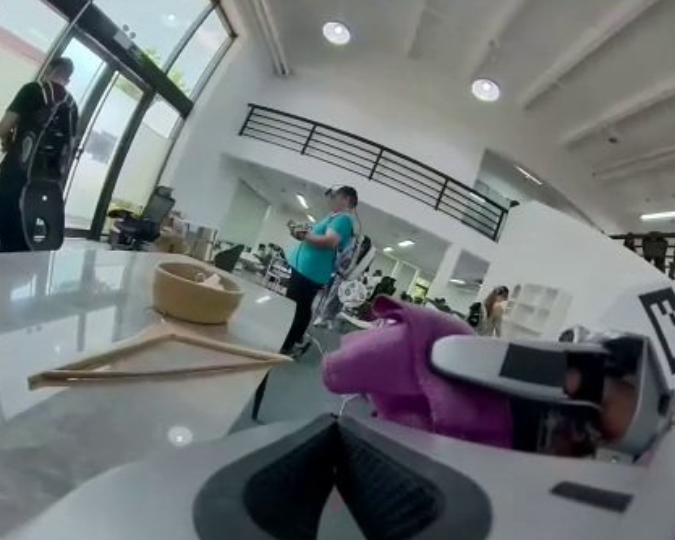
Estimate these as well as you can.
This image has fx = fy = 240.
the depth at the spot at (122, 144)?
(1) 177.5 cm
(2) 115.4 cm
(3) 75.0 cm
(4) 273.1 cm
(4)
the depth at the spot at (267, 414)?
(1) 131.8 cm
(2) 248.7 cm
(1)
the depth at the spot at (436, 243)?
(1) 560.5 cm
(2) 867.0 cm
(1)
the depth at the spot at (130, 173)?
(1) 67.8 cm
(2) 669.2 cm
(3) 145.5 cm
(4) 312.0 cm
(4)
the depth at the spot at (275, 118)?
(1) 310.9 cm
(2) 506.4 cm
(2)
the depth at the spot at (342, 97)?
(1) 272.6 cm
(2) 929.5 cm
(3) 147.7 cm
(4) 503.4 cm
(4)
